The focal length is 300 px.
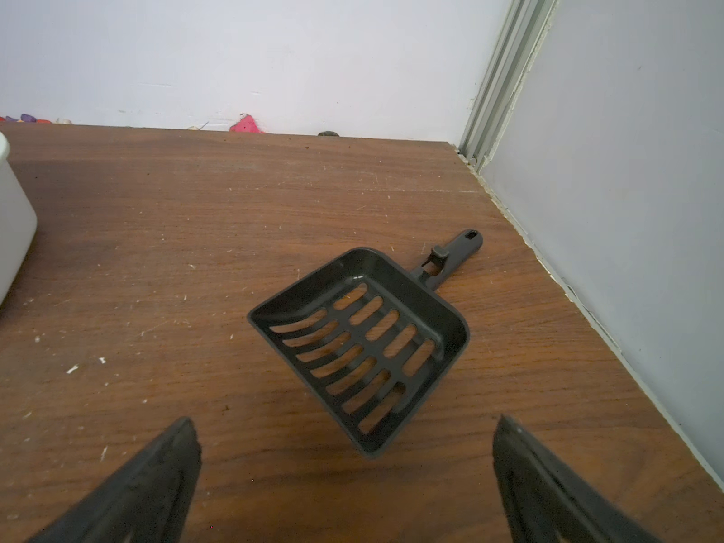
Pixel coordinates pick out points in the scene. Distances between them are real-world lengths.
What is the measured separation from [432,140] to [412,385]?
1.203 feet

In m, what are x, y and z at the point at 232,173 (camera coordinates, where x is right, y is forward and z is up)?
(-0.141, 0.319, 0.100)

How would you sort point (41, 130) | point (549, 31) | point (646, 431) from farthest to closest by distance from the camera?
point (549, 31) > point (41, 130) > point (646, 431)

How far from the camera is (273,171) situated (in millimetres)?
334

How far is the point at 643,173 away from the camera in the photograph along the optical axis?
0.941ft

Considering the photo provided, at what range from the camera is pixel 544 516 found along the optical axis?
0.265 ft

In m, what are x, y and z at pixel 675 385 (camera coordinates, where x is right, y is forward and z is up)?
(0.257, 0.272, -0.087)

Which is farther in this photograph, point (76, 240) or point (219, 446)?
point (76, 240)

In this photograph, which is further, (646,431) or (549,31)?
(549,31)

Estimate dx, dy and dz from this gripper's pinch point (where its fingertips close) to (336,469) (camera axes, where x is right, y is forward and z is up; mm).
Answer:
(-8, 64, -48)

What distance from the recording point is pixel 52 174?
0.267m

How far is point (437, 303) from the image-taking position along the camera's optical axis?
0.712ft

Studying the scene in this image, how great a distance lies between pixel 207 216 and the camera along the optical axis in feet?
0.875

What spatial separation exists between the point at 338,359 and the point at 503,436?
0.376ft

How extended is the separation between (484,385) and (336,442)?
0.341 ft

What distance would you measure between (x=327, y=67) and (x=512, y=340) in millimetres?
343

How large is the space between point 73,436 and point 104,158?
10.78 inches

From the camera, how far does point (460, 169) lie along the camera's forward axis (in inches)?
16.00

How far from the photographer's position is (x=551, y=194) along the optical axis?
379 millimetres

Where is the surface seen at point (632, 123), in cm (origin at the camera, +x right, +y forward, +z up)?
(24.7, 29.4, 12.7)

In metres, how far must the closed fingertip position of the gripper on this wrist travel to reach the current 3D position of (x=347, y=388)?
0.077

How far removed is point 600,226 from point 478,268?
147mm

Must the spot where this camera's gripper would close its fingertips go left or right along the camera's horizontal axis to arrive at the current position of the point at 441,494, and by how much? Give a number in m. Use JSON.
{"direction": "right", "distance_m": 0.046}

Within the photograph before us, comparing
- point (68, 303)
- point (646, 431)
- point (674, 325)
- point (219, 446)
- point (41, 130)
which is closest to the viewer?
point (219, 446)

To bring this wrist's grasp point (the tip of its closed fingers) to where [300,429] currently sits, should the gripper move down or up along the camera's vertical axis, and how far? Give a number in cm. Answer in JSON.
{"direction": "down", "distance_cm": 3.3}

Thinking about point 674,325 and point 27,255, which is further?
point 674,325

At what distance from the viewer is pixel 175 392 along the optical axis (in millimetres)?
169
